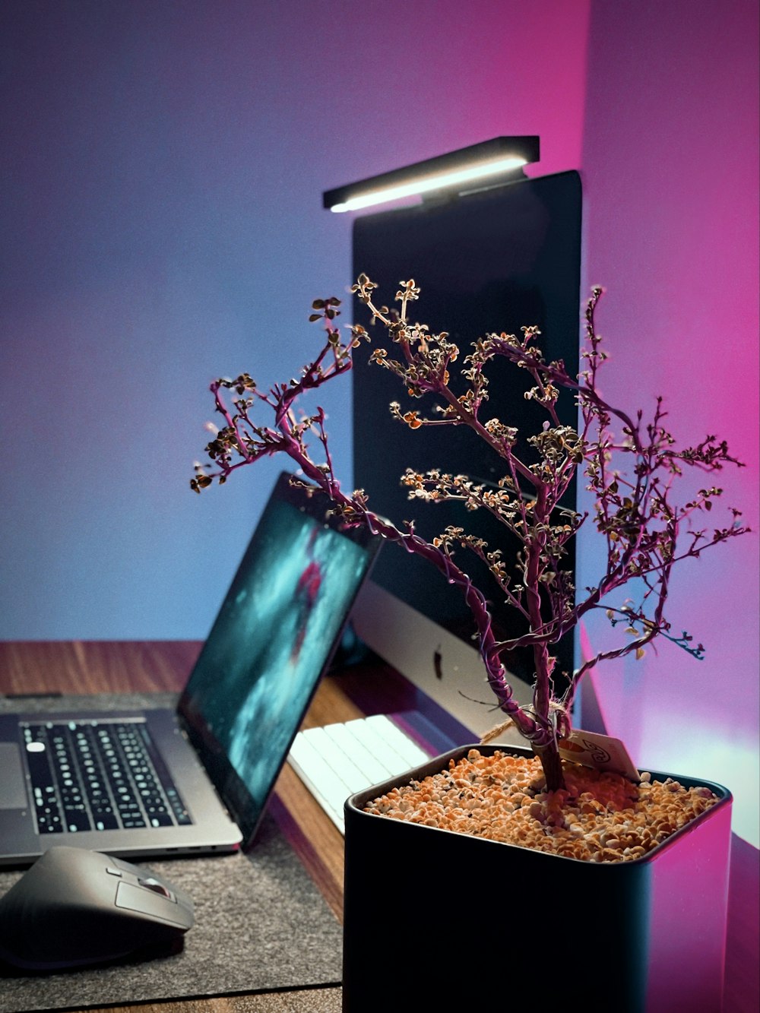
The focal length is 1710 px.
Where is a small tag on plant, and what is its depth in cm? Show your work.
Position in the image: (598, 753)
Edge pixels: (561, 739), (640, 775)
Size in pixels = sqrt((640 - 561)**2 + (775 - 739)**2) = 87 px
True size ~ 4.4 cm
Depth = focal length * true size / size in pixels = 1710 * 4.4 / 87 = 86.5 cm
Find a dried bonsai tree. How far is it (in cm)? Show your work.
Position in the image: (519, 493)
Edge pixels: (219, 380), (701, 647)
Size in pixels = sqrt((701 - 219)**2 + (647 - 380)**2) = 551 px
True size ~ 27.3 cm
Depth = focal length * true size / size in pixels = 1710 * 27.3 / 551 = 84.7 cm
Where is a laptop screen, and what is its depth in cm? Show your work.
Position in the image: (270, 644)
Edge pixels: (231, 814), (322, 495)
Size in pixels = sqrt((322 - 231)**2 + (814 - 495)**2) = 332 px
True size ~ 23.6 cm
Depth = focal length * true size / size in pixels = 1710 * 23.6 / 332 = 121.6 cm
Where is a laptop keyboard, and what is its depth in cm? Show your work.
Position in the image: (99, 778)
Edge pixels: (26, 756), (182, 802)
Size in pixels = sqrt((182 - 26)**2 + (802 - 756)**2) = 163 px
True size ~ 11.3 cm
Depth = focal length * true size / size in pixels = 1710 * 11.3 / 163 = 118.5 cm
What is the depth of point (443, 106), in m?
1.521
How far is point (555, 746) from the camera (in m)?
0.846
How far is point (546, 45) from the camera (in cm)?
138.2
